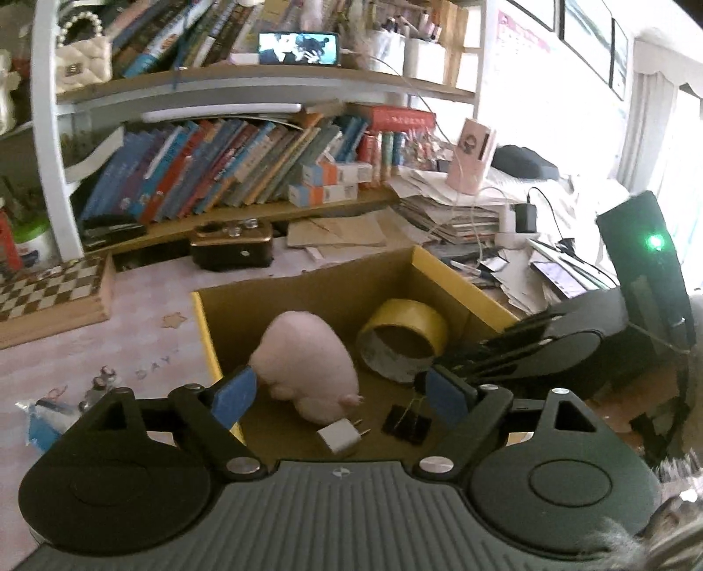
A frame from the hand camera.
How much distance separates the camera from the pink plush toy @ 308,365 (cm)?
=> Depth: 25.9 centimetres.
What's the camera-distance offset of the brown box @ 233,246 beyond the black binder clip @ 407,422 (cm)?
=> It's 20.5 centimetres farther away.
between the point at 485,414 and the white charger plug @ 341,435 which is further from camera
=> The white charger plug @ 341,435, it's more distant.
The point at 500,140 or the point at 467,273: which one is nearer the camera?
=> The point at 467,273, I think.
